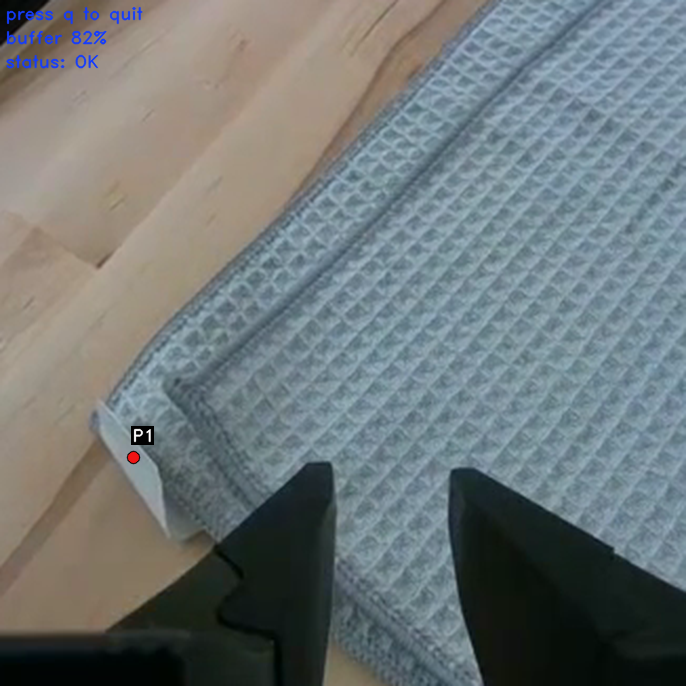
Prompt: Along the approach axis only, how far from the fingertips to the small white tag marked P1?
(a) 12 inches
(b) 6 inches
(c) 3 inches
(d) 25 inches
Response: c

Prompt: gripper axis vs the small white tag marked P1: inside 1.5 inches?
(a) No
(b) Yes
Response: a

